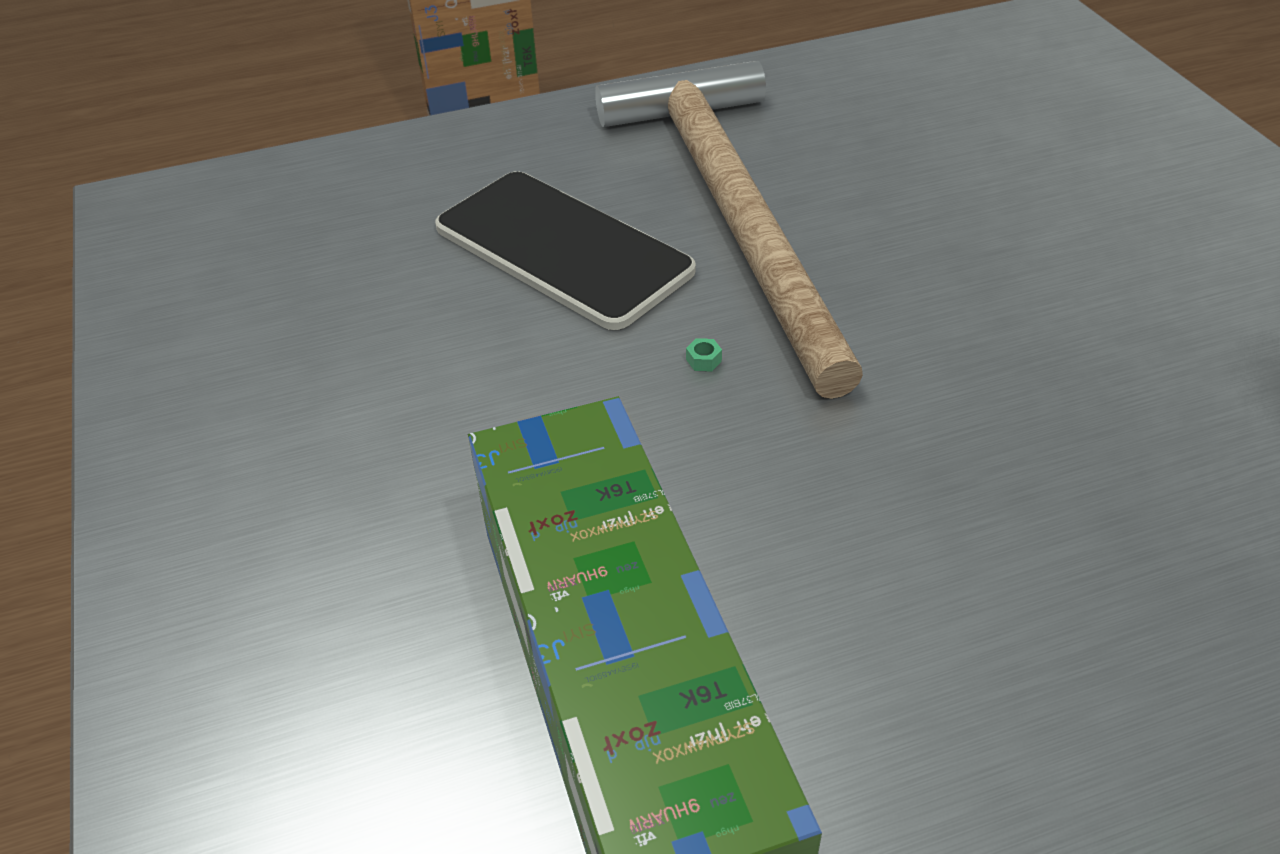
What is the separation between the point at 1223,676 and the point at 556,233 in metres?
0.410

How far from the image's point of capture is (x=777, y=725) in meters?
0.454

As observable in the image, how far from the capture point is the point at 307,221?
700 millimetres

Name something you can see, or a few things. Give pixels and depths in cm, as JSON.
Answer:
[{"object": "nut", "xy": [706, 349], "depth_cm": 60.4}]

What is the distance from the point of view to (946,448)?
0.555 meters

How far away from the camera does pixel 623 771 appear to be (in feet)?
1.207

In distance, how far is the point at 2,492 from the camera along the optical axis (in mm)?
1696

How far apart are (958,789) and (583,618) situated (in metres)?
0.157

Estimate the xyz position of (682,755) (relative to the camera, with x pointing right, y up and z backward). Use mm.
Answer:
(14, -105, -371)

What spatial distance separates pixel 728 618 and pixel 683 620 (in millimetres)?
86

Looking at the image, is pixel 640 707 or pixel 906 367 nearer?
pixel 640 707

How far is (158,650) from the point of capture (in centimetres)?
48.6

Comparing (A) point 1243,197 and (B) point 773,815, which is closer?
(B) point 773,815

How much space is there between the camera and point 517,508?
17.56 inches

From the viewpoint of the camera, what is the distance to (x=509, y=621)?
492 millimetres

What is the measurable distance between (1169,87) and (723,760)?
2.054 ft

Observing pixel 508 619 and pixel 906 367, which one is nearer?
pixel 508 619

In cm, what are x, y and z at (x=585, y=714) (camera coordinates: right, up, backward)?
(-1.8, -9.5, -38.3)
